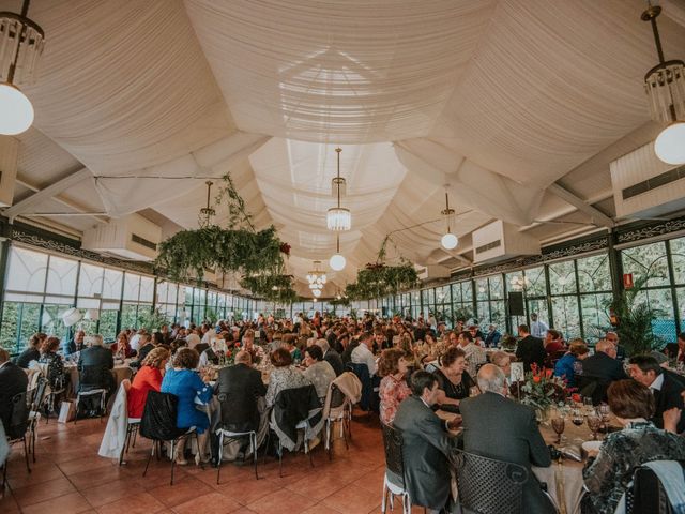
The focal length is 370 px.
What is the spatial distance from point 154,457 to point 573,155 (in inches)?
244

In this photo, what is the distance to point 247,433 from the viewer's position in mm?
3629

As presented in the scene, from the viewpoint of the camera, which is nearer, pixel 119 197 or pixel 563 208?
pixel 119 197

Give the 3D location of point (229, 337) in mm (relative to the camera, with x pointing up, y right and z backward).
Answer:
(-1695, -2369, -7777)

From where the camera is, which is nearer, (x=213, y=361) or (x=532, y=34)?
(x=532, y=34)

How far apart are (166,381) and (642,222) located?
806cm

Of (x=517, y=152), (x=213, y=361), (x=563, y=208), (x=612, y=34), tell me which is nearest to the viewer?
(x=612, y=34)

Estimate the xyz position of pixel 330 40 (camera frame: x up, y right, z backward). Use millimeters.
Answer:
(2069, -117, -3539)

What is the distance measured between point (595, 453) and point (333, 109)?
14.3 ft

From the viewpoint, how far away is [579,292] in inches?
337

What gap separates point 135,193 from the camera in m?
5.64

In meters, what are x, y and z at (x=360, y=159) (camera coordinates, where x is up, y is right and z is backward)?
(2.17, 0.39, -8.22)

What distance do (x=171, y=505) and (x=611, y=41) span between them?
17.8ft

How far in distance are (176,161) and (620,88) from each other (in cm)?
567

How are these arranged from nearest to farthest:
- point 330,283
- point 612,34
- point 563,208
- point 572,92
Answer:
point 612,34, point 572,92, point 563,208, point 330,283

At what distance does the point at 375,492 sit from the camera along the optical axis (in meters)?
3.33

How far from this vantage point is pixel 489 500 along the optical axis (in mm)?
1959

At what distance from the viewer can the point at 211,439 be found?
13.2 feet

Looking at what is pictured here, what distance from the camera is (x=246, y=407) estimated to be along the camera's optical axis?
142 inches

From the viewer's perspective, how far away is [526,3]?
3.23 meters

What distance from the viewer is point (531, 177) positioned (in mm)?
5383

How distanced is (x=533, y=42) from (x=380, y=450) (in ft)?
15.1

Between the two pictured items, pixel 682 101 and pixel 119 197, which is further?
pixel 119 197
